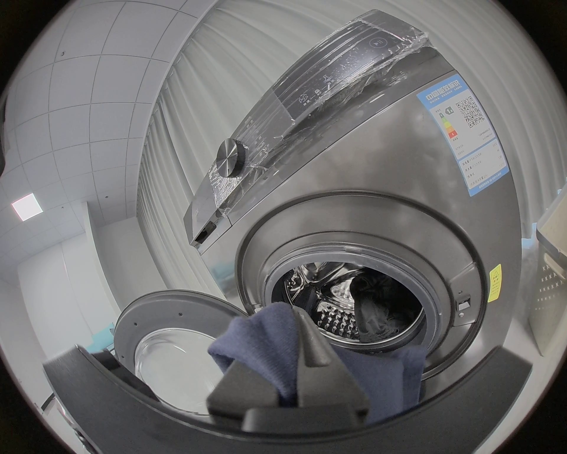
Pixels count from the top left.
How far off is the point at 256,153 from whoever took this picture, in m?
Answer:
Around 0.189 meters.
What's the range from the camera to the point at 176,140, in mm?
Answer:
Around 1163 millimeters.
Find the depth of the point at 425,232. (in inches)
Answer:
Around 5.0 inches.
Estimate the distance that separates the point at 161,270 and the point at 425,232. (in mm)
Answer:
Around 4049 millimeters.
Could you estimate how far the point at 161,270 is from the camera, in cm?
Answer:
Around 280.2 centimeters.
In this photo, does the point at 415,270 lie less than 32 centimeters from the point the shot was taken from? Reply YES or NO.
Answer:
YES.
